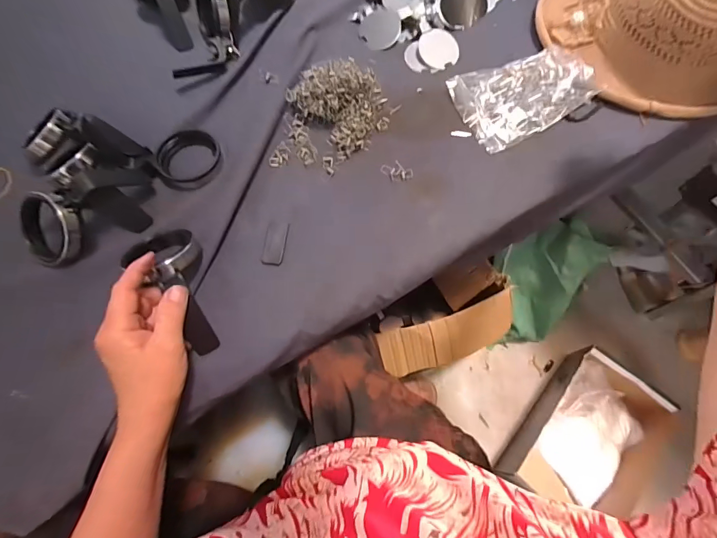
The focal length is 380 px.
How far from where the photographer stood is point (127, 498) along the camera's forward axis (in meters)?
0.30

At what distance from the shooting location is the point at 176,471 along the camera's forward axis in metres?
0.71

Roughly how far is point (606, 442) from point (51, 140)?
3.359 ft

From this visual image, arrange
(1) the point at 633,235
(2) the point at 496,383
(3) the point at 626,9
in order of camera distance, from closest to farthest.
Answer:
(3) the point at 626,9 → (2) the point at 496,383 → (1) the point at 633,235

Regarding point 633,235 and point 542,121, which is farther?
point 633,235

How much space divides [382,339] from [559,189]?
0.34m

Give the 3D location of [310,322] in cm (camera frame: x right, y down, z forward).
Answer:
(-4.8, 5.3, 38.0)

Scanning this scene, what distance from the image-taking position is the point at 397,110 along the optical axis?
47.6 centimetres

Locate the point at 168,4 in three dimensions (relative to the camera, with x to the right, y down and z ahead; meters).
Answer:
(-0.242, -0.338, 0.488)

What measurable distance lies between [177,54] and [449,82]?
1.198 ft

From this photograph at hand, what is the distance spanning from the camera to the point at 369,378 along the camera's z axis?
454mm

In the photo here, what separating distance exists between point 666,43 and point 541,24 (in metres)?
0.15

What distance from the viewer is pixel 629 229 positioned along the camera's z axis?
36.87 inches

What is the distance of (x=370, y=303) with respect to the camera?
0.40 meters

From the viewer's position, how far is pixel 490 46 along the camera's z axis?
20.31 inches

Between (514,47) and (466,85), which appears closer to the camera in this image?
(466,85)

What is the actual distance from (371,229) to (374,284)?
0.06m

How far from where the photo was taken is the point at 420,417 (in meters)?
0.46

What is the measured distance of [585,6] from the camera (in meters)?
0.48

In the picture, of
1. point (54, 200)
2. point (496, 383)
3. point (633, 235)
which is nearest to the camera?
point (54, 200)

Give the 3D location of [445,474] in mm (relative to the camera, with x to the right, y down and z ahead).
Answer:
(57, 134, 250)

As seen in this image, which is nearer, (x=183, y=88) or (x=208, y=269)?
(x=208, y=269)

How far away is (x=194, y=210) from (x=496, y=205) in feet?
1.08
